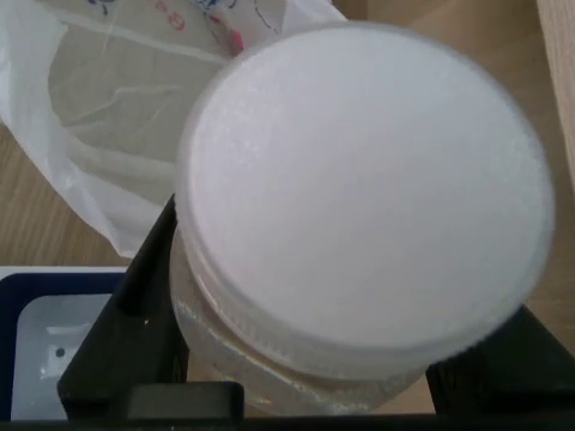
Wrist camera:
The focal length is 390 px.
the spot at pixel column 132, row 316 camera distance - 8.2 cm
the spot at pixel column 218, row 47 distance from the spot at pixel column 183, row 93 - 7.3 cm
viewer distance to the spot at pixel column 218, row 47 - 36.9 cm
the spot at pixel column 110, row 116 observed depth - 27.7 cm
